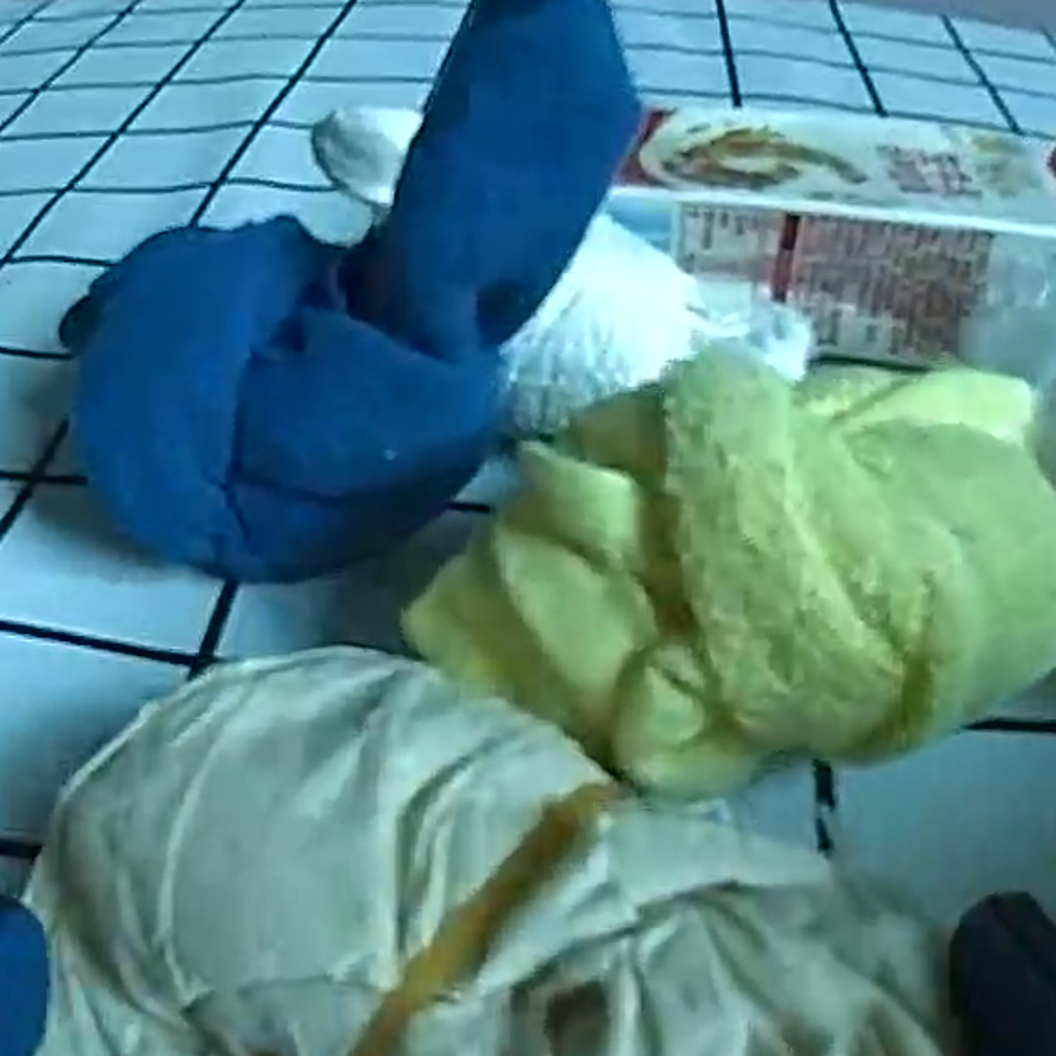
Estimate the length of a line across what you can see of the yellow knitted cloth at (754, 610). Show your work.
Real span ≈ 4.4 cm
Endpoints: (669, 377), (807, 754)
Apparent span = √((807 - 669)² + (754 - 377)²) = 401 px
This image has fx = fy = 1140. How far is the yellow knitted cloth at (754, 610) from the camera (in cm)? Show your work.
Distance from the camera = focal length · real span / apparent span = 1140 · 4.4 / 401 = 12.5 cm
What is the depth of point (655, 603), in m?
0.122
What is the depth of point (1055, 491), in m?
0.143
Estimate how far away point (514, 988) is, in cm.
9.5
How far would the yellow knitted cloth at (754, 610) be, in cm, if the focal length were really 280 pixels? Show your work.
Distance from the camera = focal length · real span / apparent span = 280 · 4.4 / 401 = 3.1 cm
